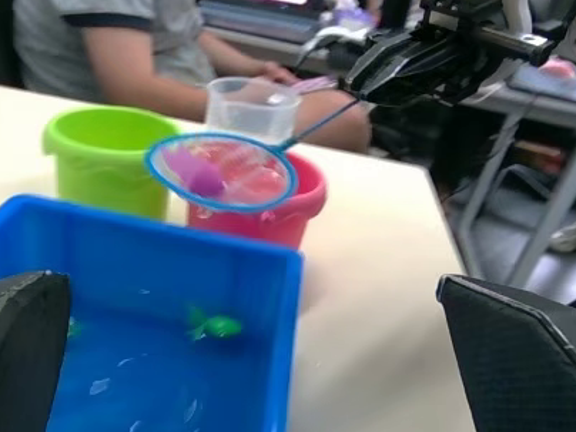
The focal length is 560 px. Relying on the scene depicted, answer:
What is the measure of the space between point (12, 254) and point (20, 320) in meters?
0.309

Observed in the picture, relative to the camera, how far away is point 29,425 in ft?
0.240

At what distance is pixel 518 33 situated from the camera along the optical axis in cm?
35.4

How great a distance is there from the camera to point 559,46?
1.346 feet

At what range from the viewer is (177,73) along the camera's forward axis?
41.70 inches

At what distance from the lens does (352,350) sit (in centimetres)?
40.3

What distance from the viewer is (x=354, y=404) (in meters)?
0.352

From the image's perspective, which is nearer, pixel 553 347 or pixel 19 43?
pixel 553 347

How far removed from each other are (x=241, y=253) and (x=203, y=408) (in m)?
0.099

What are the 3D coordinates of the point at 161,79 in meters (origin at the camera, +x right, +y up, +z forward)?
(-0.216, 0.231, 0.958)

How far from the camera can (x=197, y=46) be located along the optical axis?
3.774 feet

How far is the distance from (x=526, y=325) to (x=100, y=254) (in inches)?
12.83

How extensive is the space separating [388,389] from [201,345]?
5.01 inches

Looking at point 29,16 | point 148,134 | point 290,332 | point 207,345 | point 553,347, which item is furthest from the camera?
point 29,16

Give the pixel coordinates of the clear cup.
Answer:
[253,106]

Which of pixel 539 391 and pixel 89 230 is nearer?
pixel 539 391

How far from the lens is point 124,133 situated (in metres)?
0.513

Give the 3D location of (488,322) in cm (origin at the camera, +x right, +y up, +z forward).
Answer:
(3.0, -1.6, 8.7)
